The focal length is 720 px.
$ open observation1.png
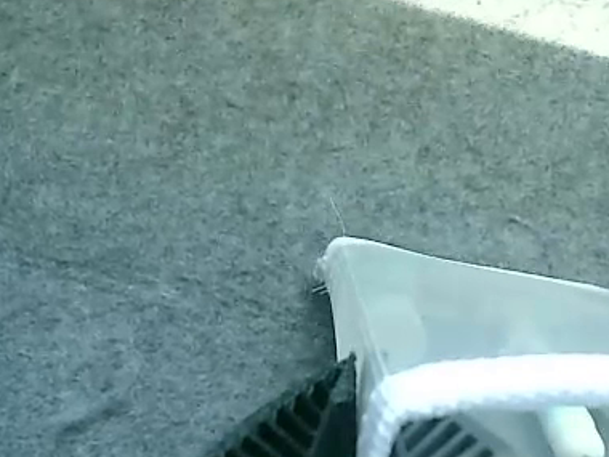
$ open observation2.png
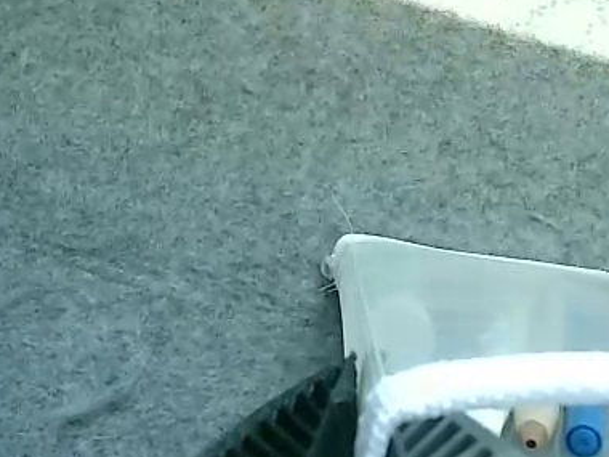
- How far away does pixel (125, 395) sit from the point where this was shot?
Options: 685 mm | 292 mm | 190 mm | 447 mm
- 292 mm
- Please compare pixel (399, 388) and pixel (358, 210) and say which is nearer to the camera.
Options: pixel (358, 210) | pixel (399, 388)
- pixel (399, 388)
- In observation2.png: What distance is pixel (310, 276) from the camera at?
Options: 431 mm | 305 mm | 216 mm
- 305 mm
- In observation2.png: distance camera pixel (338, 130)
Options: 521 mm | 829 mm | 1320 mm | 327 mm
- 327 mm
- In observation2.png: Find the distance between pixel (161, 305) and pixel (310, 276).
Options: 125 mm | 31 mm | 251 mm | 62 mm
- 62 mm
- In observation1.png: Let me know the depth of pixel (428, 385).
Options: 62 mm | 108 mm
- 108 mm
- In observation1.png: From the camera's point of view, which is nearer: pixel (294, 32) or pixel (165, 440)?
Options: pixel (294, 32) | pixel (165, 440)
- pixel (165, 440)
